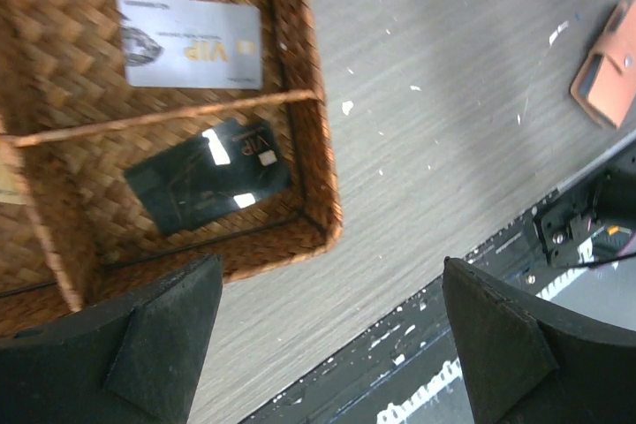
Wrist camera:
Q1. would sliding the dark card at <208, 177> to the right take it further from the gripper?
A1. No.

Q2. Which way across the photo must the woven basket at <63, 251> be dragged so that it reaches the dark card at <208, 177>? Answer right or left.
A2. Right.

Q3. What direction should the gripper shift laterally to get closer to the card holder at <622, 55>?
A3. Right.

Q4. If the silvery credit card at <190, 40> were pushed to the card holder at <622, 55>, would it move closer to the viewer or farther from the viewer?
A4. Farther.

